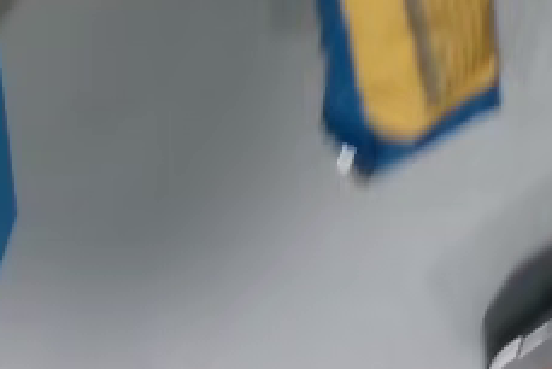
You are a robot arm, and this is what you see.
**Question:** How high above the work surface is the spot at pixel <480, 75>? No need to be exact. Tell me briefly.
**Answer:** Its height is 2cm.

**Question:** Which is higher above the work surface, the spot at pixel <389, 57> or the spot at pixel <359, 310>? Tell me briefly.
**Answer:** The spot at pixel <389, 57> is higher.

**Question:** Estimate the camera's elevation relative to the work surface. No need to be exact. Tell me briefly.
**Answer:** The camera is at 30cm.

